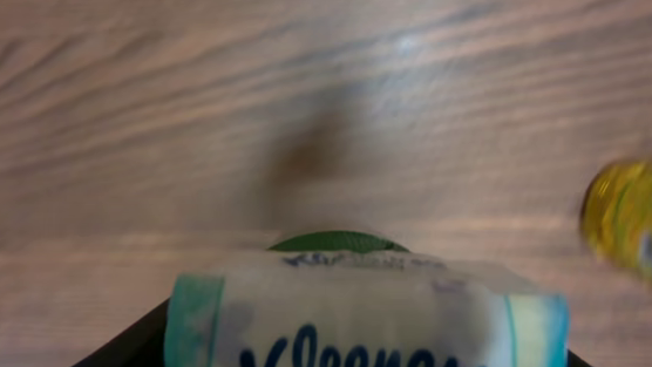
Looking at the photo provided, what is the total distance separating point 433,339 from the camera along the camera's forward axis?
6.0 centimetres

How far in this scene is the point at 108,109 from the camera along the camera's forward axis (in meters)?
0.225

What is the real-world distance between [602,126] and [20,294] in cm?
37.1

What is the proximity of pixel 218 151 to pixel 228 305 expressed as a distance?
173 mm

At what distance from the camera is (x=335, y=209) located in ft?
0.749

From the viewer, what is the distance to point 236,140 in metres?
0.224

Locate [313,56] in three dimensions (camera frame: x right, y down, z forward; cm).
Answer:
(-0.7, -7.2, 21.5)

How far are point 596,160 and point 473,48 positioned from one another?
0.321 feet

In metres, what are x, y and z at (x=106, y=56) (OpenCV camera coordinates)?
(-0.126, -0.073, 0.220)

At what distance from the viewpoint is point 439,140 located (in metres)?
0.219

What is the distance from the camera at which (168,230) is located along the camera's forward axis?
0.772 ft

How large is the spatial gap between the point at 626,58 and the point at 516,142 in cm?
7.6

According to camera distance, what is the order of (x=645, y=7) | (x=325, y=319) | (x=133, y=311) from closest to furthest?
(x=325, y=319) < (x=645, y=7) < (x=133, y=311)

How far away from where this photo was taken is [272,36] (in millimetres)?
214

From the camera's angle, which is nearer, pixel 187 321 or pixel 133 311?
pixel 187 321

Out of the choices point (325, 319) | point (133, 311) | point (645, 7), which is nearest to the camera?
point (325, 319)

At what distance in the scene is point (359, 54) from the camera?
21.3 cm

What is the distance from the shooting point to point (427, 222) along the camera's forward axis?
22.7 cm

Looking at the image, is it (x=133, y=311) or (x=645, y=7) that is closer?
(x=645, y=7)

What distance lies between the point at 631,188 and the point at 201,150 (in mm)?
236

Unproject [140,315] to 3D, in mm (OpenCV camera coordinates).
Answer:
(-118, 85, 246)

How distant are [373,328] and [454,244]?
18.2 centimetres
